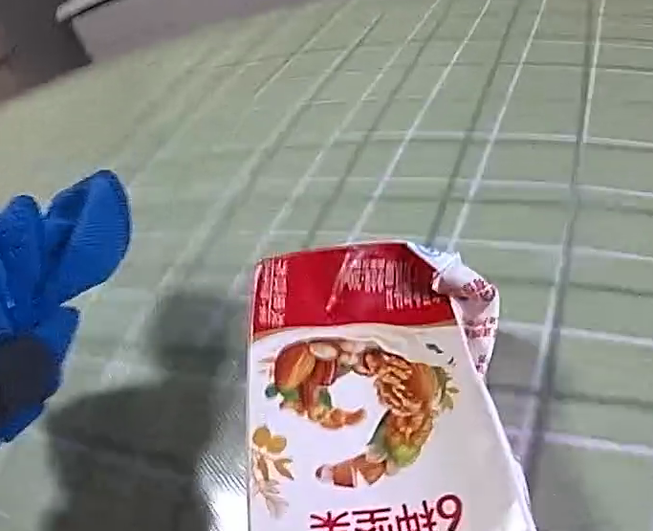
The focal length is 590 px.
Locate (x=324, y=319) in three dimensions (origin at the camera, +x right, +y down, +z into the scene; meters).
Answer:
(0.000, 0.011, 0.124)

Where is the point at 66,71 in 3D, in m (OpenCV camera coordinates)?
(-0.910, -0.716, 1.840)

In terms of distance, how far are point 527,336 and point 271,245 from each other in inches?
3.92

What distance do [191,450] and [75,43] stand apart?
209.3 centimetres

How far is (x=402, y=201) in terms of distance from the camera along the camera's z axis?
8.04 inches

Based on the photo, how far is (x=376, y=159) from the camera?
229mm

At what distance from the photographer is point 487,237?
0.586ft

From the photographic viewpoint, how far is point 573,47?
0.260 m

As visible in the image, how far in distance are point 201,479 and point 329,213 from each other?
10.4 cm

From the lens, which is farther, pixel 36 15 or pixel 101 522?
pixel 36 15

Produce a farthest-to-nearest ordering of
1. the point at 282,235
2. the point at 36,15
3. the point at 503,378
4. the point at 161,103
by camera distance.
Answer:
the point at 36,15
the point at 161,103
the point at 282,235
the point at 503,378

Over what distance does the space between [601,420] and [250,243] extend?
0.138 metres

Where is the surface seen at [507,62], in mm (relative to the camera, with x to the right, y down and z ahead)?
(82, -101, 263)

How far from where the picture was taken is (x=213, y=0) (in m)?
1.564

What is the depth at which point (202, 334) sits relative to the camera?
0.627 feet

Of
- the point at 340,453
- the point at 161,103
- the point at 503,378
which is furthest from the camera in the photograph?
the point at 161,103

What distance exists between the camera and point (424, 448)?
0.098m

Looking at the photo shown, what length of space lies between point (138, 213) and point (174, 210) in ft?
0.074

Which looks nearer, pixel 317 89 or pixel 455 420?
pixel 455 420

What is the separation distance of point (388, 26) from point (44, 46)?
1846 mm

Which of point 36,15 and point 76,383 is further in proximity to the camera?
point 36,15

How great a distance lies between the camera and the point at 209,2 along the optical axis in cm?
157.2

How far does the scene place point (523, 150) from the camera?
8.12 inches
